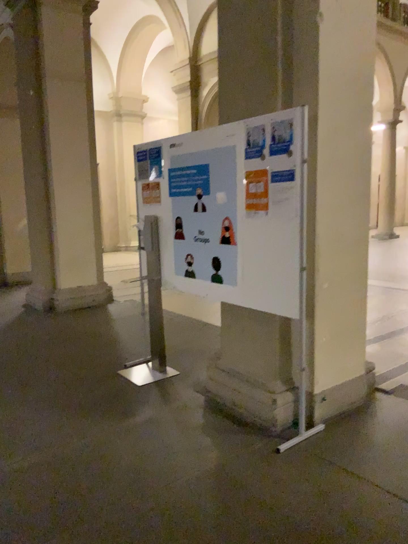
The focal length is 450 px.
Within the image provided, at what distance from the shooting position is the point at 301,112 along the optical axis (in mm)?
2615

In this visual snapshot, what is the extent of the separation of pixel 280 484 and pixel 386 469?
60cm

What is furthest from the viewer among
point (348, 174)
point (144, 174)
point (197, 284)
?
point (144, 174)

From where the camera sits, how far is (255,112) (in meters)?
2.85

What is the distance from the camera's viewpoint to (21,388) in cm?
352

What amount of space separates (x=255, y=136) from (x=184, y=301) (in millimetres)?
2434

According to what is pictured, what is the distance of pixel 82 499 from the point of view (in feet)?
7.18

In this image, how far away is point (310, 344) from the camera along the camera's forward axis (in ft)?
9.34

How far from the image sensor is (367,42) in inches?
110

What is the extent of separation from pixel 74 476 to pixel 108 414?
2.31 feet

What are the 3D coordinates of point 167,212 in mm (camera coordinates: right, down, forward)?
(-279, -424, 3578)

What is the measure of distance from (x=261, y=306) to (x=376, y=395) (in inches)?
47.5

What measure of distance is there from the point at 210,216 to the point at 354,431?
1.69m

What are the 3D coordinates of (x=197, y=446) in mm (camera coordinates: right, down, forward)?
(-32, 1064, 2664)

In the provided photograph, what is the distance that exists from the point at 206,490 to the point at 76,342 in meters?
2.79

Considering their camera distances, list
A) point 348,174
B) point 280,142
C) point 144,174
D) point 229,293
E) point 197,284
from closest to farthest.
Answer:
point 280,142, point 348,174, point 229,293, point 197,284, point 144,174

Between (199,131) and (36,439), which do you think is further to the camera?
(199,131)

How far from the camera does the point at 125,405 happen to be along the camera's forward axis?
320cm

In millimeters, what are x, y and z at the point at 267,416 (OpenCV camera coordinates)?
(407, 947, 2840)

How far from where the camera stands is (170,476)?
2373 mm

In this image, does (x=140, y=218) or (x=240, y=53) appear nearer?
(x=240, y=53)

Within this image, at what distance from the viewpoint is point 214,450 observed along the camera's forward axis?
262cm

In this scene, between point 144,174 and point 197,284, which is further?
point 144,174
